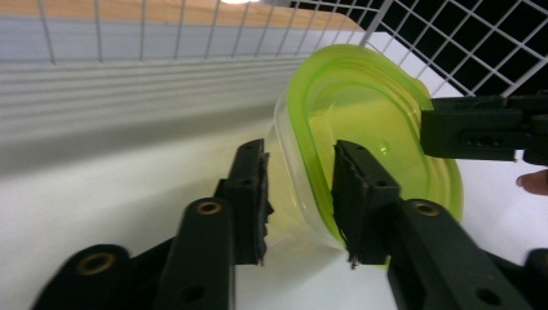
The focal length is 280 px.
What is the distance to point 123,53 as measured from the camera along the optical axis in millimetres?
200

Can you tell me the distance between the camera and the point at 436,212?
0.225 ft

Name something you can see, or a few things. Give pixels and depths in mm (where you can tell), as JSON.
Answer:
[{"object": "white ribbed panel", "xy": [129, 91], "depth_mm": 179}, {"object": "bowl", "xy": [361, 141]}]

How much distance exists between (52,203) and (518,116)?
0.225 m

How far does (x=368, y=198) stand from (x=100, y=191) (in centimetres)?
12.3

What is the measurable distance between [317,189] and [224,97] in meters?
0.129

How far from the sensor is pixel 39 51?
0.574 feet

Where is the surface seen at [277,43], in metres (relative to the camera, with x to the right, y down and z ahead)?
(0.003, -0.120, 0.299)

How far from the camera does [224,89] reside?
0.215 metres

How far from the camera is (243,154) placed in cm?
9.7

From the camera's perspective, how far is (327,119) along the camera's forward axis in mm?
162

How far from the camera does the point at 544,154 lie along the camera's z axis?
0.130 meters

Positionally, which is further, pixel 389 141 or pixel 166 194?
pixel 389 141

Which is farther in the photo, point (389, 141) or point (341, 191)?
point (389, 141)

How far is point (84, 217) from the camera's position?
124 millimetres

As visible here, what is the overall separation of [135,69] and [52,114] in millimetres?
63

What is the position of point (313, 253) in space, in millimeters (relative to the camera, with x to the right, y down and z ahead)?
(24, 60, 170)

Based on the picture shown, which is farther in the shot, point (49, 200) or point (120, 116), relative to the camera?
point (120, 116)
